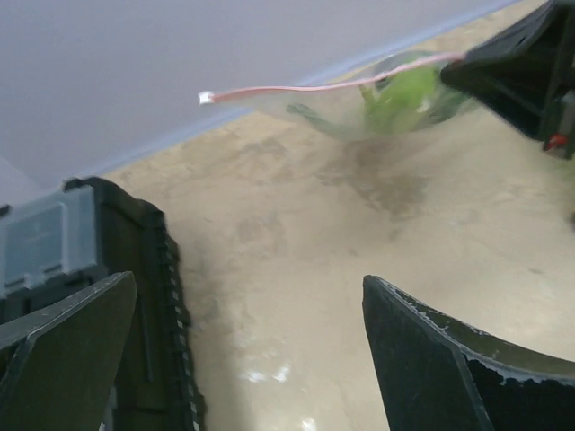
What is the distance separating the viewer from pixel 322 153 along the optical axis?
25.75 inches

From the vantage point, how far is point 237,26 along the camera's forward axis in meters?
0.61

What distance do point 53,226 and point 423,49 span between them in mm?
670

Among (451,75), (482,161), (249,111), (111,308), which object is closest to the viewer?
(111,308)

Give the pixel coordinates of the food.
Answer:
(406, 90)

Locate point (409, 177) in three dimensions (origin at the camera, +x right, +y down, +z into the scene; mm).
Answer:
(184, -58, 601)

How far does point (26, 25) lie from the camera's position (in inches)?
19.79

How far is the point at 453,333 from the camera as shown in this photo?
0.299 ft

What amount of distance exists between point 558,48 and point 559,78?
0.01 m

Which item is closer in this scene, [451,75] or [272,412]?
[451,75]

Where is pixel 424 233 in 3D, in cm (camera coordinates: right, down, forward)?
(19.2, 2.5, 55.6)

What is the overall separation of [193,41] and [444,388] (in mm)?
631

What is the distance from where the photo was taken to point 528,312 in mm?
485

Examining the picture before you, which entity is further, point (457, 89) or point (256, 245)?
point (256, 245)

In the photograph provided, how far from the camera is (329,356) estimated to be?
0.50m

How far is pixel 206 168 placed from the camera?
0.69m

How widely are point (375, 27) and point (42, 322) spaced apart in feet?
2.39

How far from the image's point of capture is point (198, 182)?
0.68 metres
